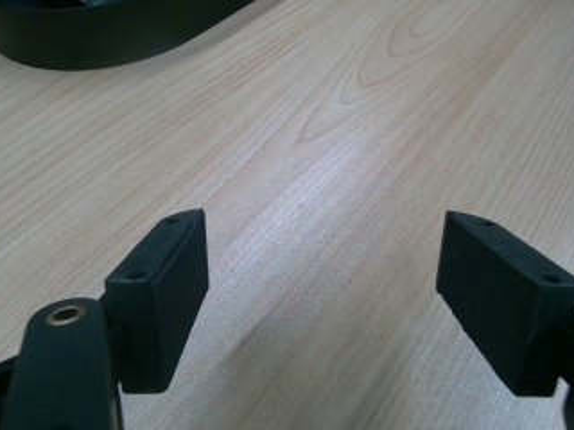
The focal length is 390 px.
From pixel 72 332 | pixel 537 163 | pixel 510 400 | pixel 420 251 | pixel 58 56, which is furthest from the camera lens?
pixel 58 56

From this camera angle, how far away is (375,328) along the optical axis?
4.75 inches

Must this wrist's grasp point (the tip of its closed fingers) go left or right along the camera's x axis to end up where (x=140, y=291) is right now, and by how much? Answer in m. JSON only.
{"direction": "left", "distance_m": 0.035}

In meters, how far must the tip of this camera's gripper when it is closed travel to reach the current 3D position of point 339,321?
0.028

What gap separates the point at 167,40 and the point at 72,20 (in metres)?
0.044

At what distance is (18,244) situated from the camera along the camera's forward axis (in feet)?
0.462

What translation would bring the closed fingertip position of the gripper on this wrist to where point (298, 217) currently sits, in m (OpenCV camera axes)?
(-0.005, -0.007, 0.031)

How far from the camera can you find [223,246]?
13.9 centimetres

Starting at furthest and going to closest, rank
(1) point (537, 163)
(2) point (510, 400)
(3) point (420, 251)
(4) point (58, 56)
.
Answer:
(4) point (58, 56), (1) point (537, 163), (3) point (420, 251), (2) point (510, 400)

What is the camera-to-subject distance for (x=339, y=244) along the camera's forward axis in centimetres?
13.8

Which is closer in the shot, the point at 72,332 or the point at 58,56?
the point at 72,332

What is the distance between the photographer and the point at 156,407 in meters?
0.110

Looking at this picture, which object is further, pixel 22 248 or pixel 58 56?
pixel 58 56

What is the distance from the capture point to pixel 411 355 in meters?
0.116

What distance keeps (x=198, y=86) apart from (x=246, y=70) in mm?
26

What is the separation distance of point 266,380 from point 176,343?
0.046m

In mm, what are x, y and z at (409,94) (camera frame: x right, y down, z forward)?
(57, -56, 181)

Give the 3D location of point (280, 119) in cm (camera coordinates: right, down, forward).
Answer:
(-0.3, -4.3, 17.4)

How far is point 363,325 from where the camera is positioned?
12.2 centimetres

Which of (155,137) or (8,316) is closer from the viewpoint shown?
(8,316)

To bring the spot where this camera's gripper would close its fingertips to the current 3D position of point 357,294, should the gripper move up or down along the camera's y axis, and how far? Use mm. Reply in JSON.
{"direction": "down", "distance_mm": 18}

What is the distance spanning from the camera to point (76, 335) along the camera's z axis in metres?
0.060

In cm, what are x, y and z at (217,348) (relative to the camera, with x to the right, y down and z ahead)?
(-2.1, 4.1, 11.9)

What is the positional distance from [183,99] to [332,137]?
7.3 centimetres

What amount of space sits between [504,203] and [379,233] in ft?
0.165

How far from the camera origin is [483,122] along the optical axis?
0.169m

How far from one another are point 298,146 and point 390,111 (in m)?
0.046
